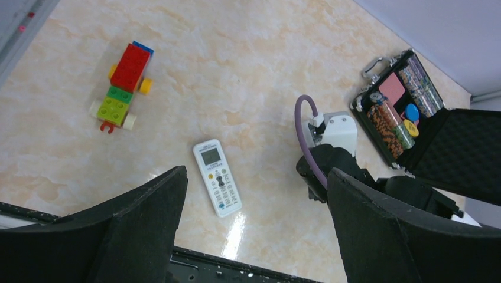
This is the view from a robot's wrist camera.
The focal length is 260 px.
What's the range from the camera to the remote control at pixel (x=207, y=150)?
approximately 43.4 cm

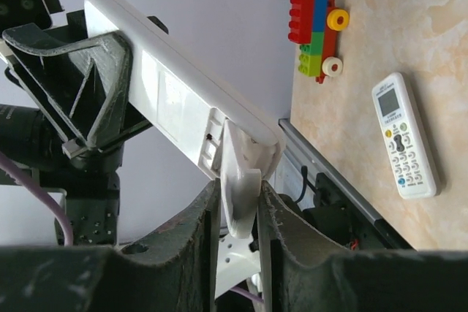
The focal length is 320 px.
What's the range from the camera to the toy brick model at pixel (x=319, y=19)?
approximately 43.1 cm

